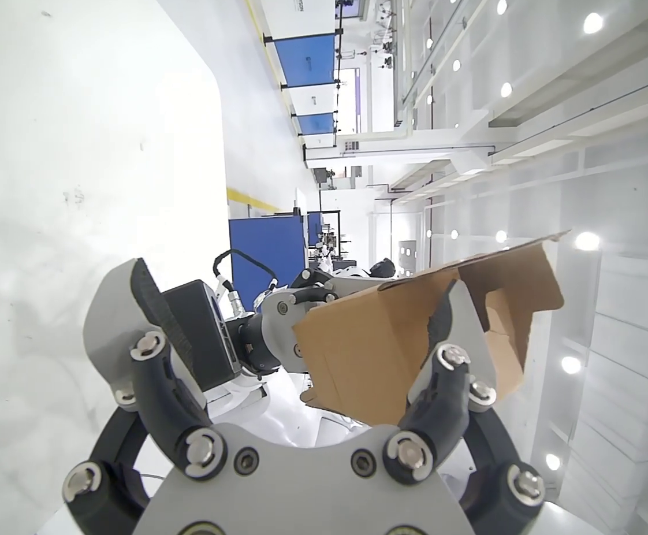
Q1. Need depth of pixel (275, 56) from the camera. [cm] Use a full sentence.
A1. The range from the camera to pixel (275, 56) is 396 centimetres.

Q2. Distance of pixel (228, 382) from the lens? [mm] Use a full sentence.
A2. Pixel (228, 382) lies at roughly 266 millimetres from the camera.

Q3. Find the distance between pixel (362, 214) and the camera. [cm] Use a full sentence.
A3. The camera sees pixel (362, 214) at a depth of 739 centimetres.

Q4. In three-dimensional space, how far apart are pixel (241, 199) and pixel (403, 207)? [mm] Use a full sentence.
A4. As the crow flies, pixel (241, 199) to pixel (403, 207) is 5769 millimetres.

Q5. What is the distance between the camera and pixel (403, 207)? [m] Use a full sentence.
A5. Pixel (403, 207) lies at roughly 7.59 metres from the camera.

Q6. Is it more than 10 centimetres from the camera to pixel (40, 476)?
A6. Yep.

